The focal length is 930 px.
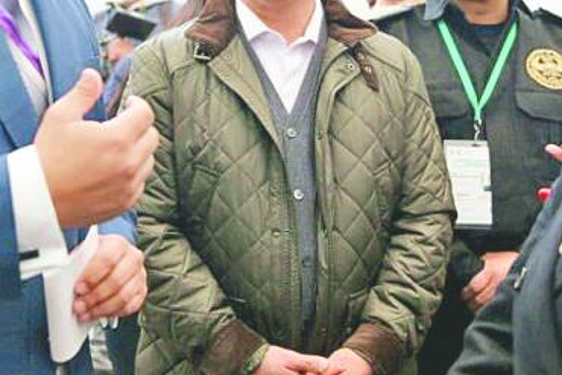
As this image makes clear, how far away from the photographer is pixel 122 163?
1049 mm

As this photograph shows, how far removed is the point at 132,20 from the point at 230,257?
1951 mm

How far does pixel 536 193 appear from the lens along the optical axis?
231 centimetres

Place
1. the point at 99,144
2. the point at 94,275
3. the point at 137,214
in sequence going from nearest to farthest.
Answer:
1. the point at 99,144
2. the point at 94,275
3. the point at 137,214

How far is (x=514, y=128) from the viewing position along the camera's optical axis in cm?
231

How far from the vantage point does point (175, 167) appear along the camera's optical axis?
1.97 meters

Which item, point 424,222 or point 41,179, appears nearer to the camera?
point 41,179

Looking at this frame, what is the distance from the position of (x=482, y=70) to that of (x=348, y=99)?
1.69 ft

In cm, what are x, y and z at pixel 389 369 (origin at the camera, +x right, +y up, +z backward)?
(22, -37, -194)

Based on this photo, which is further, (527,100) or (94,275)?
(527,100)

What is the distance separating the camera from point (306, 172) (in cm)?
196

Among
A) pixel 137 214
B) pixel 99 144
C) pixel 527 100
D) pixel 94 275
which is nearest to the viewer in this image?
pixel 99 144

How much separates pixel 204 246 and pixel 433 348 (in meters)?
0.69

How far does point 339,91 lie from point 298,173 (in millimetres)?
215

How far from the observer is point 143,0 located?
485cm

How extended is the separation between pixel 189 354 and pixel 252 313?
0.50 ft

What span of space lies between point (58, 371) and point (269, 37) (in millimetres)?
965

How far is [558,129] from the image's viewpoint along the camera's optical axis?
91.9 inches

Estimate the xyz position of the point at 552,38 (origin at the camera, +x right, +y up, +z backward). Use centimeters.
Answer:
(72, 39, -243)

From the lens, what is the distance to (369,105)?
2029 mm

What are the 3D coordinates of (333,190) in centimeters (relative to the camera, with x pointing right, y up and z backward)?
(11, 0, -196)

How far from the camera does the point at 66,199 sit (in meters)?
1.05
